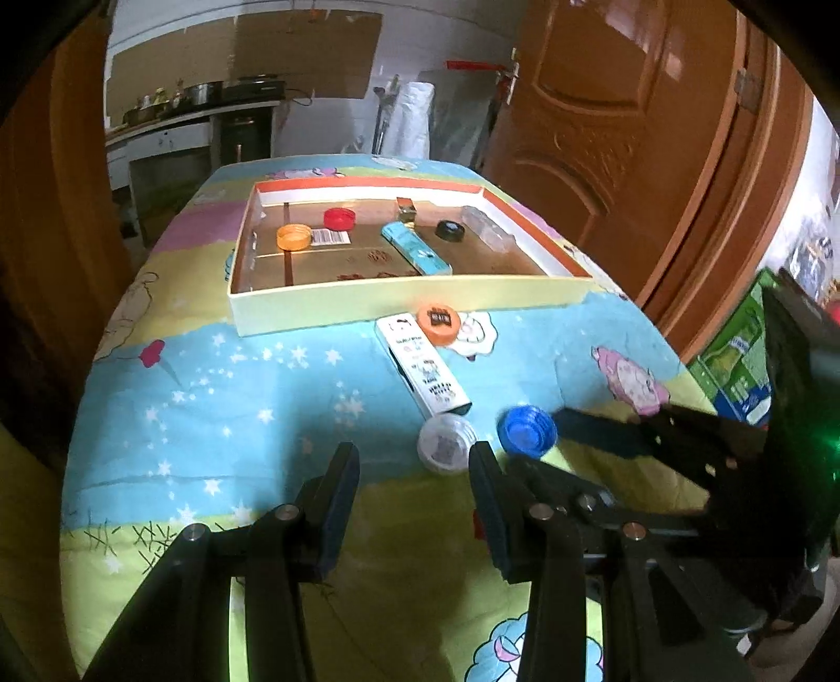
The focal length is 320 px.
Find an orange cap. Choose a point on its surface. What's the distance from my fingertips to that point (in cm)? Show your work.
Where the fingertips would meet: at (415, 450), depth: about 13.1 cm
Orange cap: at (439, 320), depth: about 20.7 cm
Ahead = object depth - fingertip depth = 20.7 - 13.1 = 7.6 cm
Right of the fingertips: about 1.5 cm
Down from the fingertips: about -6.4 cm
Total distance = sqrt(ahead^2 + right^2 + down^2) = sqrt(7.6^2 + 1.5^2 + (-6.4)^2) = 10.0 cm
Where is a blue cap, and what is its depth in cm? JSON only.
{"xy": [526, 429], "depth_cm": 17.3}
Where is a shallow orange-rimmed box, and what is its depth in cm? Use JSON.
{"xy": [261, 311], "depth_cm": 17.3}
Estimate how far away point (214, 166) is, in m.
1.174
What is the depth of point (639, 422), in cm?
13.7
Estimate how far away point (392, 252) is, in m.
0.270
